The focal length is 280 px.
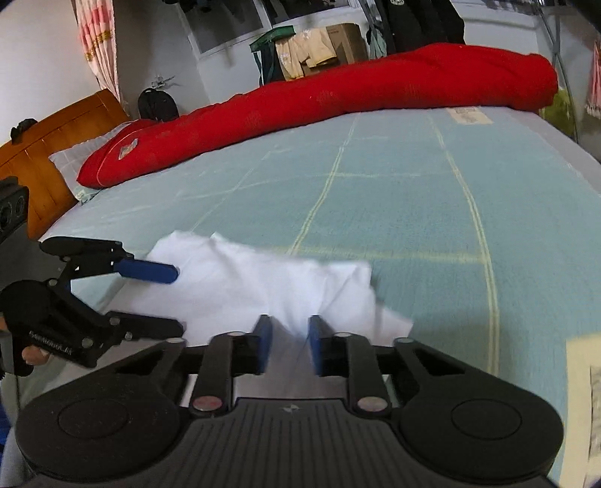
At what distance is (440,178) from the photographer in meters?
0.275

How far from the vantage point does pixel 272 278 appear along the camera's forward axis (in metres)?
0.193

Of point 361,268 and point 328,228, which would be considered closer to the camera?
point 361,268

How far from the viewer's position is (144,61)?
62.57 inches

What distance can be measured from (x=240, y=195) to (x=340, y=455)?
14.87 inches

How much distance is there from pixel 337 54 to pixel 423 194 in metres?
1.603

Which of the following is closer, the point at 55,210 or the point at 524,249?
the point at 524,249

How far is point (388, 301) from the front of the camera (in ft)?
0.562

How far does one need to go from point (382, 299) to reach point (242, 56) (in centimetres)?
262.8

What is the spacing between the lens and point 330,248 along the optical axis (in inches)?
9.21

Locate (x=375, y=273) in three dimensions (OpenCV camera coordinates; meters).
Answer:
(0.061, 0.010, 0.195)

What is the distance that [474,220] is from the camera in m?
0.206

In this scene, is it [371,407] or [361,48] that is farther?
[361,48]

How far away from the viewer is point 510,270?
0.514 feet

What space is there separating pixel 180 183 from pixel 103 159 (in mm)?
765

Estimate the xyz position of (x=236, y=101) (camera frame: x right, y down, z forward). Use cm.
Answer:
(-15.0, -44.7, 69.4)

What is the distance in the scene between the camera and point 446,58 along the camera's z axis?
1.505 ft
